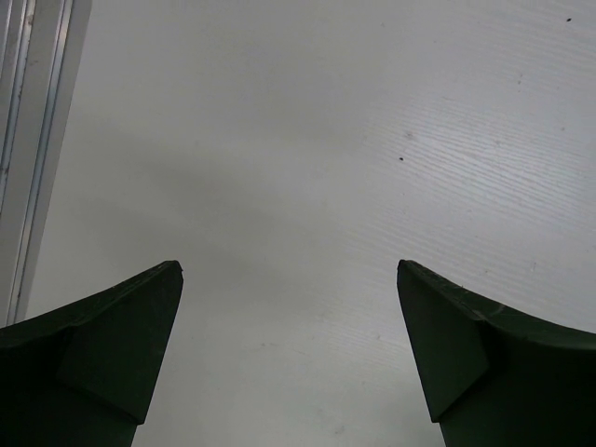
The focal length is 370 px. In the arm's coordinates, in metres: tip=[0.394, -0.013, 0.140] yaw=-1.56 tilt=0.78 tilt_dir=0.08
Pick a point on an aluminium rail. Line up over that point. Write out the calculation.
Aluminium rail: at (28, 141)
Spot straight below the gripper: (305, 232)
Error right in the image ≈ -0.227 m
Error up in the image ≈ 0.074 m
Image right, in the arm's axes = (cos(yaw), sin(yaw)) = (cos(-1.56), sin(-1.56)) = (0.011, -1.000)
Image up, in the arm's axes = (-sin(yaw), cos(yaw)) = (1.000, 0.011)
Move = error right * image right + error up * image up = -0.227 * (0.011, -1.000) + 0.074 * (1.000, 0.011) = (0.072, 0.228) m
Goal = tip + move = (0.394, -0.013) + (0.072, 0.228) = (0.466, 0.215) m
Distance to move = sqrt(0.072^2 + 0.228^2) = 0.239 m
Lined up to begin with (within 0.02 m)? 0.239 >= 0.02, so no
